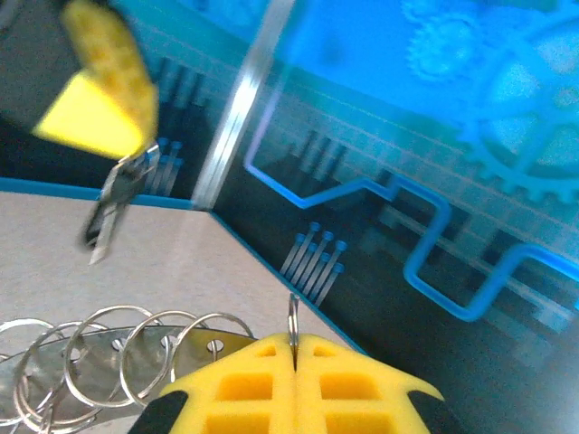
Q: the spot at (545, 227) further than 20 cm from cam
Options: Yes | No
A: Yes
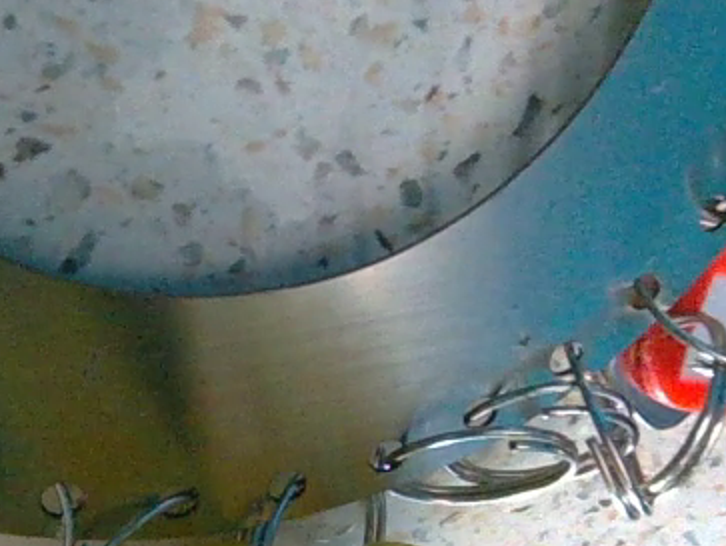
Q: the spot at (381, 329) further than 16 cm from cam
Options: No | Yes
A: No
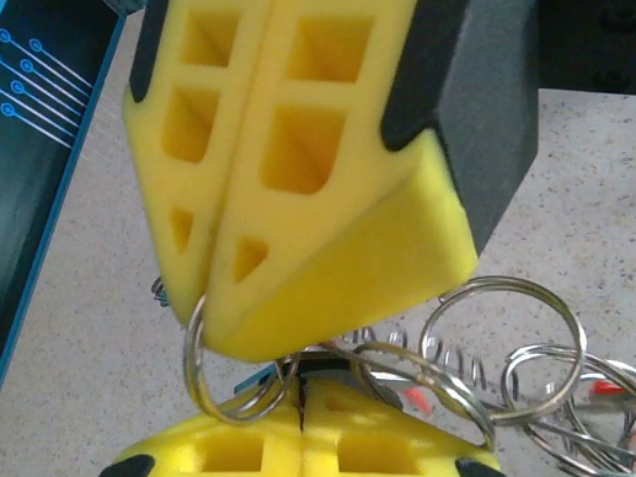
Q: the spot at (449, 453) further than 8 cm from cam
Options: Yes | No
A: No
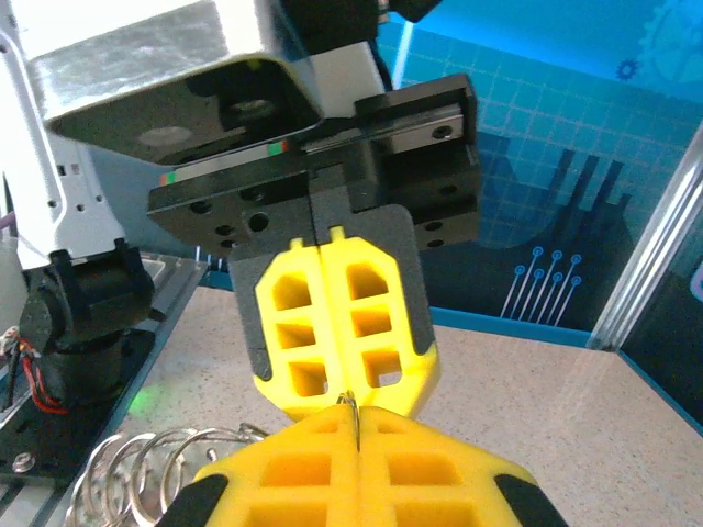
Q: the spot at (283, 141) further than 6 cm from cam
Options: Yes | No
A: Yes
